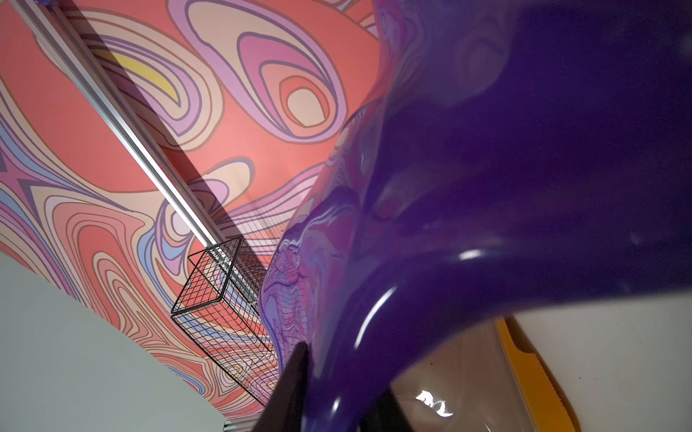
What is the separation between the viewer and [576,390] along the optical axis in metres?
0.20

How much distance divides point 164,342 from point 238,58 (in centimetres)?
80.5

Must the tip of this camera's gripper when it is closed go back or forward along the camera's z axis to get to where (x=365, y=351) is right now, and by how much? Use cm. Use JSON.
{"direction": "back", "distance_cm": 2.4}

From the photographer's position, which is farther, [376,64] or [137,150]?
[137,150]

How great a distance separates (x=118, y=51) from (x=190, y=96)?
3.95 inches

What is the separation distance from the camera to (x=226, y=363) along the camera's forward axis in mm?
827

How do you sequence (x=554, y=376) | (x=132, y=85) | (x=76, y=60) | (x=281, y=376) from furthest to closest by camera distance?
1. (x=132, y=85)
2. (x=76, y=60)
3. (x=554, y=376)
4. (x=281, y=376)

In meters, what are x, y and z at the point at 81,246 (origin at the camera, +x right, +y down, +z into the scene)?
(-0.572, 0.066, 0.547)

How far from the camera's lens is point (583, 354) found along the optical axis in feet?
0.57

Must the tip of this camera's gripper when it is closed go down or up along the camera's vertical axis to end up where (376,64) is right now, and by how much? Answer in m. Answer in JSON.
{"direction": "up", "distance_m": 0.261}

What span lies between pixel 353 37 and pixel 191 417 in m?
1.20

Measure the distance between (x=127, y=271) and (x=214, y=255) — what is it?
277 mm

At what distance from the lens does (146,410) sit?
0.77m

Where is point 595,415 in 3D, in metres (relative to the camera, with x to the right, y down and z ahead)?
(0.197, 0.140, 0.182)

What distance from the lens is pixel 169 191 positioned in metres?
0.42

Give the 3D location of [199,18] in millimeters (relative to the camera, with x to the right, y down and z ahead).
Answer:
(-186, -254, 334)

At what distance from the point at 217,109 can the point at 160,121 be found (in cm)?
10.1

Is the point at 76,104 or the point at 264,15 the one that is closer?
the point at 264,15

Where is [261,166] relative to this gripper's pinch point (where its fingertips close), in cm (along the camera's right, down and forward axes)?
(-13.6, -13.7, 35.8)

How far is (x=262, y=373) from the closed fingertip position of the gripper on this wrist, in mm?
911

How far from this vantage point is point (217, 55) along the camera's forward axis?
35.9 cm

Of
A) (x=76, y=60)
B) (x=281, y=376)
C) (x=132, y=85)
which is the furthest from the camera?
(x=132, y=85)

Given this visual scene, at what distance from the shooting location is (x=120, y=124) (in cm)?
36.8

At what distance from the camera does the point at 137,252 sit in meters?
0.56

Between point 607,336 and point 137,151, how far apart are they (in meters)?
0.56

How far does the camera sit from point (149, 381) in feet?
2.59
